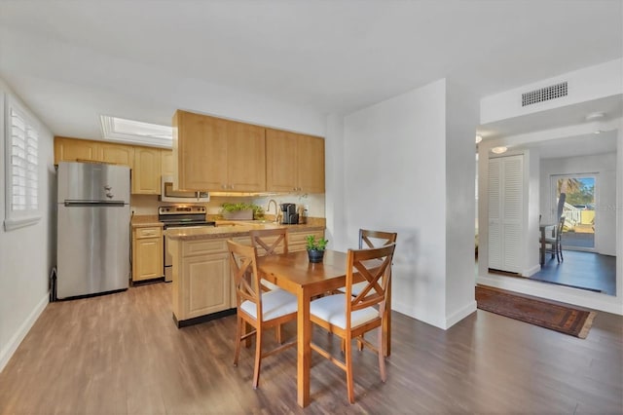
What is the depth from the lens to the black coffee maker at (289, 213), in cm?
393.4
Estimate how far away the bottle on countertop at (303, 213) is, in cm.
418.2
